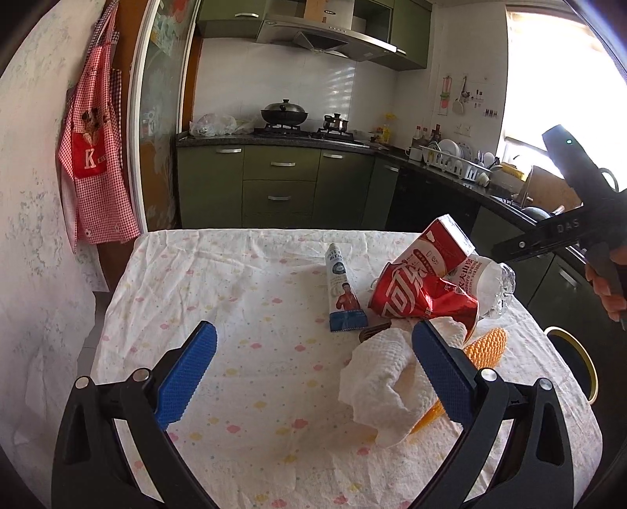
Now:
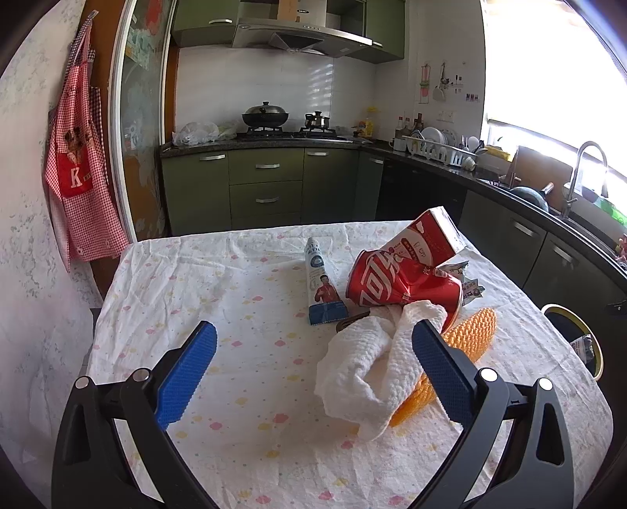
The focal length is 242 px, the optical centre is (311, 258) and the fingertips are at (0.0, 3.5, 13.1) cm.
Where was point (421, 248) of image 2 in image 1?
[434, 257]
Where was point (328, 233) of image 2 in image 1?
[348, 240]
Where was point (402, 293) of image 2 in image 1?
[424, 307]
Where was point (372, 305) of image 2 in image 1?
[394, 317]
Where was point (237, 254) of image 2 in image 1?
[257, 253]
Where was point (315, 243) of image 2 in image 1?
[337, 249]
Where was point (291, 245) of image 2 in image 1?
[312, 249]
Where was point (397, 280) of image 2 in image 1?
[421, 294]
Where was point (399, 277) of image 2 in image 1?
[422, 292]
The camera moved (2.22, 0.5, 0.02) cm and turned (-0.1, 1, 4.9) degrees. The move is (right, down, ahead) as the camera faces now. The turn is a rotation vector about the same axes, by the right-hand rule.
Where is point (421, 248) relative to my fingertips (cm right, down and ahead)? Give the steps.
In image 1: (434, 257)
Lens distortion: too large to triangulate
Estimated depth ≈ 22.9 cm
Right of the camera ≈ 11.3 cm
Down from the camera ≈ -1.0 cm
Offset = (right, down, depth) − fingertips = (11.3, -1.0, 22.9) − (0.0, 3.5, 13.1) = (11.3, -4.5, 9.8) cm
Between the fingers? no
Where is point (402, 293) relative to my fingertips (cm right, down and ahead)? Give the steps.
In image 1: (424, 307)
Lens distortion: too large to triangulate
Estimated depth ≈ 20.0 cm
Right of the camera ≈ 8.0 cm
Down from the camera ≈ 3.0 cm
Offset = (right, down, depth) − fingertips = (8.0, 3.0, 20.0) − (0.0, 3.5, 13.1) = (8.0, -0.5, 6.9) cm
Between the fingers? no
